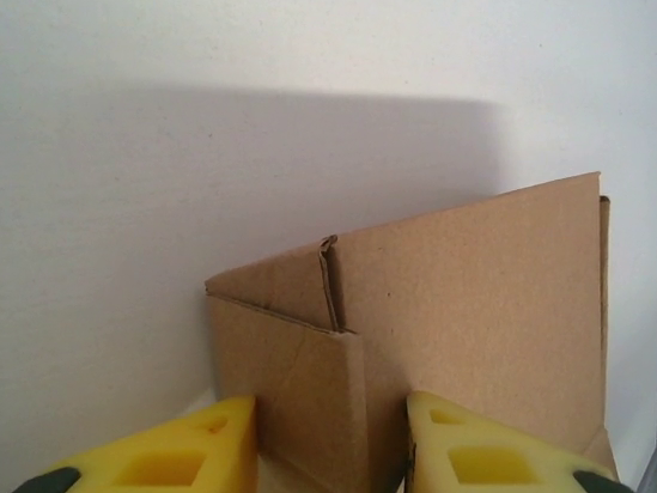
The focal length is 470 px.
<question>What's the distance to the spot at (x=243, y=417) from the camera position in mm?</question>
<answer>81 millimeters</answer>
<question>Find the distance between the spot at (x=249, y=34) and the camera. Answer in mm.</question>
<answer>104 millimeters</answer>
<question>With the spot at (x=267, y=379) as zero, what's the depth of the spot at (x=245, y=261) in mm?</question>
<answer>22 millimeters</answer>
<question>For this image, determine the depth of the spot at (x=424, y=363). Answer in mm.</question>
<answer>91 millimeters</answer>
